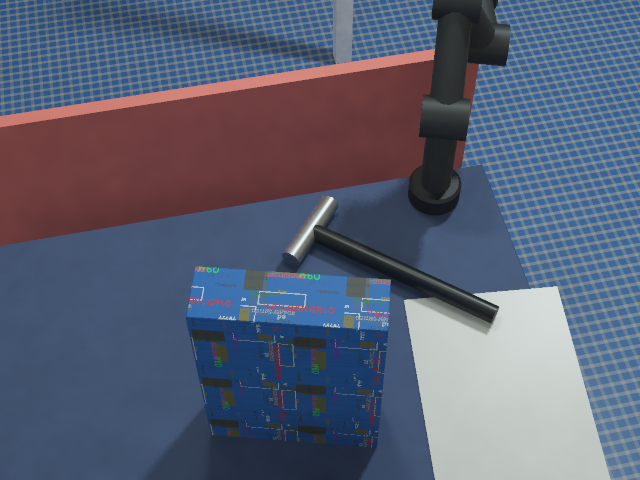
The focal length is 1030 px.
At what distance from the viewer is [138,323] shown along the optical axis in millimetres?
1348

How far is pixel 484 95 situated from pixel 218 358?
1882 mm

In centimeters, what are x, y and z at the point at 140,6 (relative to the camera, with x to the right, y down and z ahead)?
(-52.7, -68.5, 302.4)

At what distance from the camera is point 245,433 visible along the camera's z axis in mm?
1243

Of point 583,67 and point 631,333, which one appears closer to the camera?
point 631,333

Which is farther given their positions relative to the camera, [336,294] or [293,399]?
[293,399]

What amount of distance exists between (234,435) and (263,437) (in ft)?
0.116

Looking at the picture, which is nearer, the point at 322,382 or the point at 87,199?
the point at 322,382

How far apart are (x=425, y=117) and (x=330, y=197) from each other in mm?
198

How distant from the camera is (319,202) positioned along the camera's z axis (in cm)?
143.1

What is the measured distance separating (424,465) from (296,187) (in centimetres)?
54.1

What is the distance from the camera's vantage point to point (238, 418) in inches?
47.65

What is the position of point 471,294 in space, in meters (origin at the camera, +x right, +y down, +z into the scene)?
(0.197, 0.071, 1.341)

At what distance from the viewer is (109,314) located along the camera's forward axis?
135.6cm

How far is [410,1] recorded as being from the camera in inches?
119.31

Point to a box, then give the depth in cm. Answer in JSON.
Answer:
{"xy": [290, 354], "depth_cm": 107.2}

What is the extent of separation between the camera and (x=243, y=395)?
1.160 meters

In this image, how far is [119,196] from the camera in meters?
1.538
